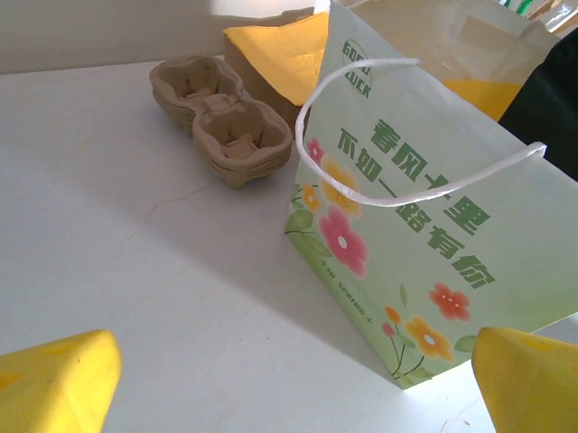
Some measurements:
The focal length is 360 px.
Question: Does the brown cardboard cup carrier lie closer than 70 cm to the tips of the claw?
Answer: yes

